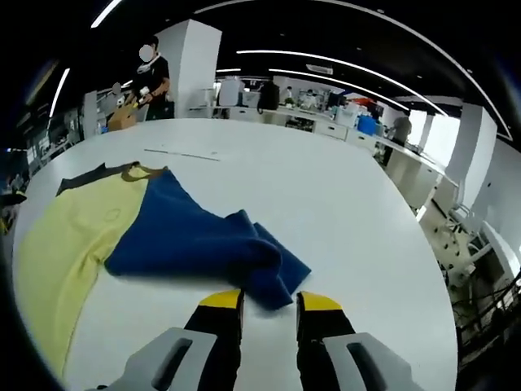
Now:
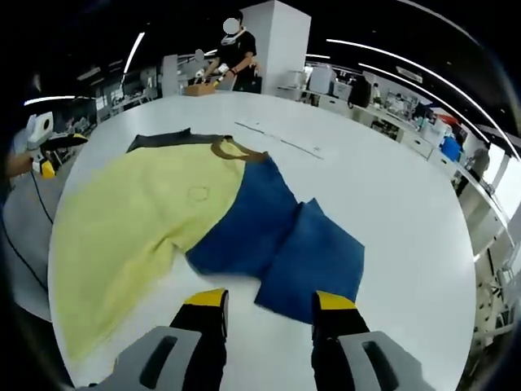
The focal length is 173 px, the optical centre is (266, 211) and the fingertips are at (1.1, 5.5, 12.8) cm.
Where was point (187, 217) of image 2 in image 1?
[104, 235]
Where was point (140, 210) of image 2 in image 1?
[70, 240]
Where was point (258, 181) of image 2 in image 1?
[160, 192]
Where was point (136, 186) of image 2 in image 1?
[65, 222]
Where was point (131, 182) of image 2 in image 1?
[61, 220]
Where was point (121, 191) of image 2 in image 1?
[55, 229]
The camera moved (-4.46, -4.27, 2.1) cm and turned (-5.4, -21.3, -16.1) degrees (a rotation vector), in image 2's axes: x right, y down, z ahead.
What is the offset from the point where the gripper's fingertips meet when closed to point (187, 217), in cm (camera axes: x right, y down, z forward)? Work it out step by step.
In image 1: (104, 235)
Lens distortion: too large to triangulate
Estimated depth ≈ 18.2 cm
Right of the camera ≈ -9.0 cm
Down from the camera ≈ 0.7 cm
Offset = (right, down, depth) - fingertips = (-9.0, 0.7, 18.2) - (1.1, 5.5, 12.8) = (-10.1, -4.8, 5.4) cm
Between the fingers? no
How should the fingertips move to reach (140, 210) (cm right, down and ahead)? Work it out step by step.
In image 1: (70, 240)
Lens distortion: too large to triangulate
Estimated depth ≈ 18.4 cm
Right of the camera ≈ -16.7 cm
Down from the camera ≈ -0.1 cm
Offset = (right, down, depth) - fingertips = (-16.7, -0.1, 18.4) - (1.1, 5.5, 12.8) = (-17.8, -5.6, 5.6) cm
Between the fingers? no
